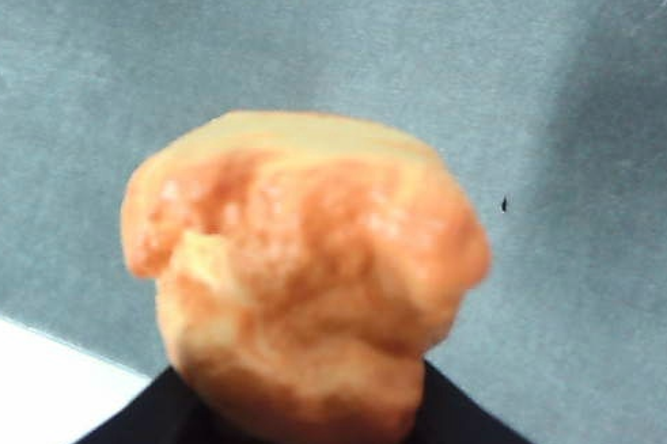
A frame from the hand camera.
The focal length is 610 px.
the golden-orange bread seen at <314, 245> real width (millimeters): 46
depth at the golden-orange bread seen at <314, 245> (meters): 0.07
